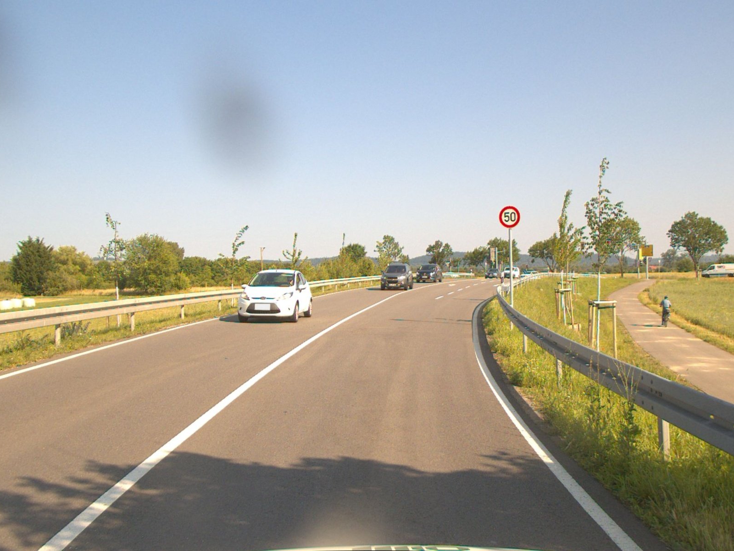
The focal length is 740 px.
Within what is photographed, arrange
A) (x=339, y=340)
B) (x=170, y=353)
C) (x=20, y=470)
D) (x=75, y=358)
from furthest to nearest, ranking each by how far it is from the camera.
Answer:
(x=339, y=340) > (x=170, y=353) > (x=75, y=358) > (x=20, y=470)

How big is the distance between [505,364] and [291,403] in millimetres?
4912

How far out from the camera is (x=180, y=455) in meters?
6.08

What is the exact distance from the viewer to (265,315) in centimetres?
2151

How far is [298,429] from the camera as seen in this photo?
7.04 meters

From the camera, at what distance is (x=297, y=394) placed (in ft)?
29.6

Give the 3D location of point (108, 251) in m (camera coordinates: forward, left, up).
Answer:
(24.26, 8.45, 0.73)

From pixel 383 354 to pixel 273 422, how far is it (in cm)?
599

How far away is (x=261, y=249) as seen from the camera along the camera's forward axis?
4646cm

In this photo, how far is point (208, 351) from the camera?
13.5m

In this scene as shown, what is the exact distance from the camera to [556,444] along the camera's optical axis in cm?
670

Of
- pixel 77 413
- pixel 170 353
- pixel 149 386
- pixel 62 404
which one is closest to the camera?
pixel 77 413

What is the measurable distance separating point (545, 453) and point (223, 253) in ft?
113

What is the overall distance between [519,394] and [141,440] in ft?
16.1

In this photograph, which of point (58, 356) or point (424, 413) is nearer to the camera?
point (424, 413)

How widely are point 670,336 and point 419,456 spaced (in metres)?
31.4

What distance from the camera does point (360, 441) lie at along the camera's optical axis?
6.71 m

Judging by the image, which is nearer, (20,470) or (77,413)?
(20,470)

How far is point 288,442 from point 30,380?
5.00 meters

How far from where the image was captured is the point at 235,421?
7420mm

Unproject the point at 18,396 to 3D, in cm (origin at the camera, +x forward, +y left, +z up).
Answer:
(856, 402, -133)

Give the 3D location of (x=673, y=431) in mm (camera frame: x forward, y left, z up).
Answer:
(5844, -2423, -1172)

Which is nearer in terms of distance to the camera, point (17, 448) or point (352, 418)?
point (17, 448)
